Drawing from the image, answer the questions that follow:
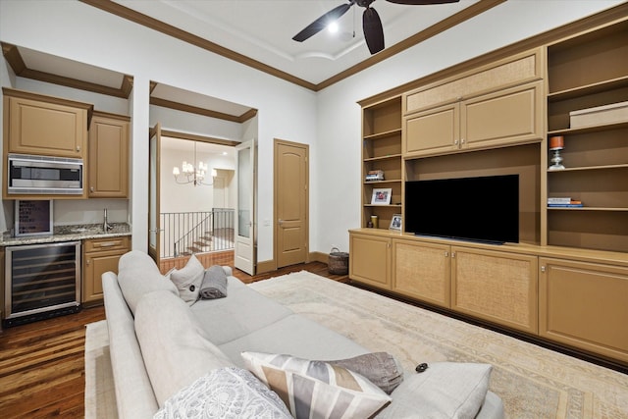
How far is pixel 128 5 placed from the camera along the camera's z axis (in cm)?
328

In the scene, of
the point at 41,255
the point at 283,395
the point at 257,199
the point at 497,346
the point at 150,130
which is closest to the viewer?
the point at 283,395

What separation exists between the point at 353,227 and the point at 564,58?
11.0ft

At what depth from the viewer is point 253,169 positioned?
4.75 metres

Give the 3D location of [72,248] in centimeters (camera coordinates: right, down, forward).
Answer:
(-273, 44, 308)

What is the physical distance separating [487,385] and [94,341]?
3019 mm

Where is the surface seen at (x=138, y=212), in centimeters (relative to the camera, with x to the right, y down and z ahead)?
(-223, 4, 347)

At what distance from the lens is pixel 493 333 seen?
2629mm

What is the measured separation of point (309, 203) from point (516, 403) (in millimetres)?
4263

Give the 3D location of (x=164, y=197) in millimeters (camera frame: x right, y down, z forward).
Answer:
(-5090, -401, 9281)

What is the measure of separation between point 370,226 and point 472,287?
69.3 inches

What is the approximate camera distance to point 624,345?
2078mm

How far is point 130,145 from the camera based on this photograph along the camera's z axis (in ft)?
12.0

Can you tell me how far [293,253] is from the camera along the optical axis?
5289 millimetres

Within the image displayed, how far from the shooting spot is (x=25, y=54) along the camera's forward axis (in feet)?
9.72

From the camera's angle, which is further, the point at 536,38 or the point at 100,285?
the point at 100,285

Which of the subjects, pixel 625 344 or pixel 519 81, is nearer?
pixel 625 344

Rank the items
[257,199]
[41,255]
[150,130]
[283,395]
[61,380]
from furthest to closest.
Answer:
[257,199] → [150,130] → [41,255] → [61,380] → [283,395]

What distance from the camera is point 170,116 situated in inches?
176

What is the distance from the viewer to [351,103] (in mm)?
4883

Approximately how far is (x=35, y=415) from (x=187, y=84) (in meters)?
3.74

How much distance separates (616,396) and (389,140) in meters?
3.46
